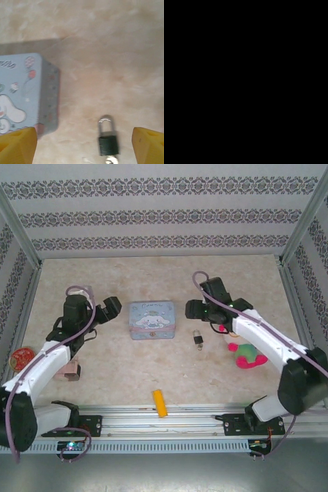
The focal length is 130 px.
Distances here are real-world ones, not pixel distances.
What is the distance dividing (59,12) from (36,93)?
0.650ft

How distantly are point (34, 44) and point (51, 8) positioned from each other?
9.1 centimetres

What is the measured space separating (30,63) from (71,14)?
15.4 centimetres

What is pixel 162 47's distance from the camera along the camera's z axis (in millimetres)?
230

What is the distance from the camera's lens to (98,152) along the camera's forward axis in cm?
22.5

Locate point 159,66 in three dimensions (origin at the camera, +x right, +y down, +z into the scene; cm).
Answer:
(13.2, -2.6, 22.6)

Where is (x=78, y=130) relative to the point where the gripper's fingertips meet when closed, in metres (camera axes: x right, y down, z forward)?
(-0.008, 0.050, 0.146)

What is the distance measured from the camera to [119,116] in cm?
22.7

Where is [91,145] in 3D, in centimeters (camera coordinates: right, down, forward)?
(1.7, 10.9, 23.0)

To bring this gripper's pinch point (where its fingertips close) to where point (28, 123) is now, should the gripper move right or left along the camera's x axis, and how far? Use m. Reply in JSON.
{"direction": "left", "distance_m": 0.074}

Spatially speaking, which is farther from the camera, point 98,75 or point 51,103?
point 98,75

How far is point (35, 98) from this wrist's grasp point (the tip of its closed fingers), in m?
0.12

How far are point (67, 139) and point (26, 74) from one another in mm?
134

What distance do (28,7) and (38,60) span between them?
0.20 metres

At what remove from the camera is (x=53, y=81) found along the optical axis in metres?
0.24

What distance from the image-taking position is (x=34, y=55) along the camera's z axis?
199 millimetres

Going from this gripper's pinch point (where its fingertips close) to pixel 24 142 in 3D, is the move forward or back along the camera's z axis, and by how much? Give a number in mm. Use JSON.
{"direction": "back", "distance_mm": 17}

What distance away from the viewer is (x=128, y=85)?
0.763 ft

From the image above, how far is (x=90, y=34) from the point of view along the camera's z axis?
0.873 ft

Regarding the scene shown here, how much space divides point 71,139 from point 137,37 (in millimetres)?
220

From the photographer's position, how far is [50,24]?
29.3cm

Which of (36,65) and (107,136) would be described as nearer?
(36,65)

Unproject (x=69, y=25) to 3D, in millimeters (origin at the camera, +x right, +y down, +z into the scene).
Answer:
(-25, -119, 281)

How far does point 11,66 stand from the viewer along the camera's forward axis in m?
0.21

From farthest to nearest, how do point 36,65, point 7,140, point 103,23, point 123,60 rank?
1. point 103,23
2. point 123,60
3. point 36,65
4. point 7,140

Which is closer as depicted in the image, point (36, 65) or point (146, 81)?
point (36, 65)

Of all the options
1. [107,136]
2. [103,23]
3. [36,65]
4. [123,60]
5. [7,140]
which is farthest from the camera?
[103,23]
